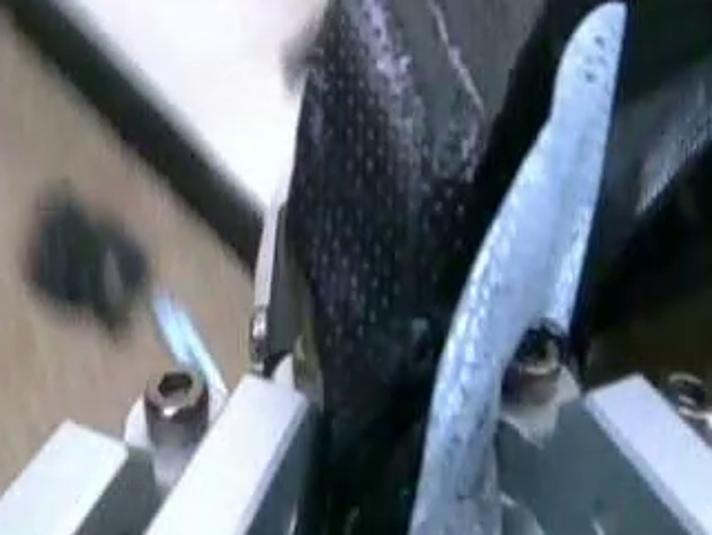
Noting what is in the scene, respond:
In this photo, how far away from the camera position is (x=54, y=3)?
44.3 centimetres

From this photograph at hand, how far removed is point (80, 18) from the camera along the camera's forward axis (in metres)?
0.449

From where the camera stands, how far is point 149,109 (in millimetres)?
492

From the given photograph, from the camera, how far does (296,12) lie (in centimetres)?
42.3

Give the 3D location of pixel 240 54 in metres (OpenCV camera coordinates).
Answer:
(-0.074, -0.102, 0.449)

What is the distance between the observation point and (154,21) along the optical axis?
1.453ft

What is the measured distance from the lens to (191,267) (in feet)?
1.812

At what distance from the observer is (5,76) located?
459mm

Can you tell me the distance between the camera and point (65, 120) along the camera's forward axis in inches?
19.21

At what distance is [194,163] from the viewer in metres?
0.518
